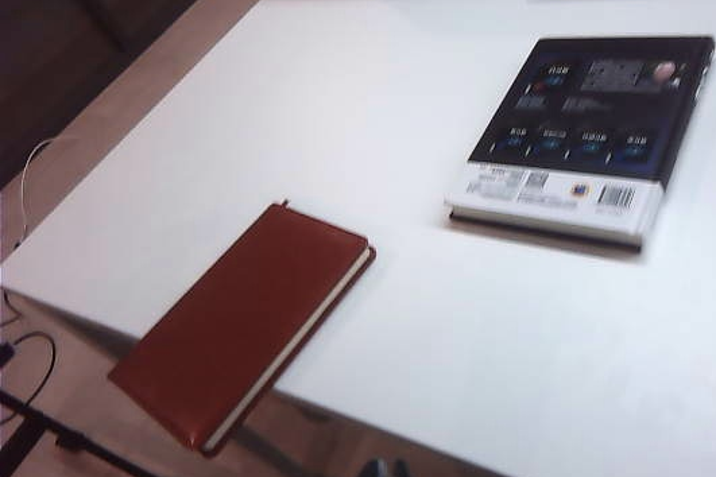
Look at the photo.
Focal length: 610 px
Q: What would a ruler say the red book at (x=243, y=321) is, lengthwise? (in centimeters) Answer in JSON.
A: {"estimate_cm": 21.5}
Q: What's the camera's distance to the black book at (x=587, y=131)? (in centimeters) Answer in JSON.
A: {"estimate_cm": 54.7}
